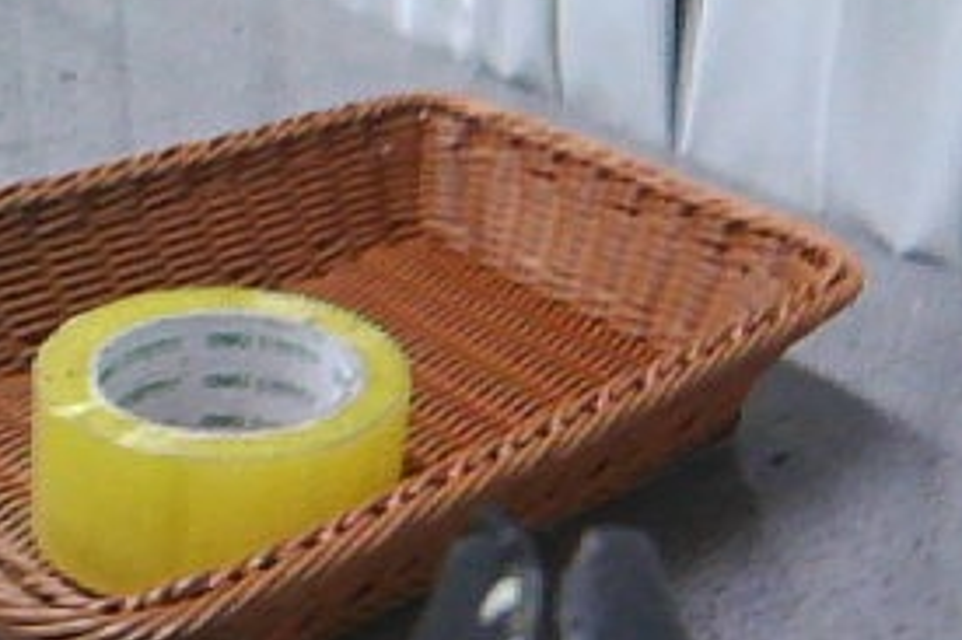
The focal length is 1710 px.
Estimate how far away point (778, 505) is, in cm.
58.8
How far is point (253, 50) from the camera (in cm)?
97.6
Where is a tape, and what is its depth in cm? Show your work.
Location: (169, 435)
Edges: (33, 440), (404, 440)
Span in pixels = 404 - 33 = 371 px
Actual span ≈ 10.3 cm
Depth = focal length * actual span / span in pixels = 1710 * 10.3 / 371 = 47.5 cm
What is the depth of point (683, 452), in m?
0.600
